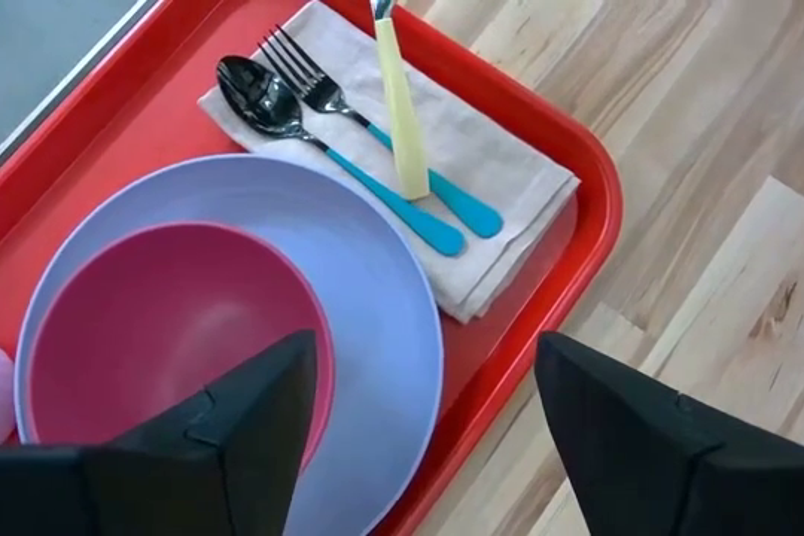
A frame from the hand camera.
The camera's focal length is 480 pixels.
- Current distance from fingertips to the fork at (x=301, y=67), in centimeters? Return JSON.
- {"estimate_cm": 28.9}
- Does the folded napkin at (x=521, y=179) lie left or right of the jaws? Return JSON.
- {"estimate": "right"}
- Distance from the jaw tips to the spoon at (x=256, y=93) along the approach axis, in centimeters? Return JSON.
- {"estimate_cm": 24.4}
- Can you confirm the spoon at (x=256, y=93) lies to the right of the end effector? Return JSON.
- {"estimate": false}
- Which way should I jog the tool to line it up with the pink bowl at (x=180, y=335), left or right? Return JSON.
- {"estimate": "left"}
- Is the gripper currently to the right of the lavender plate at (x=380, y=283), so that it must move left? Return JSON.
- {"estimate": true}
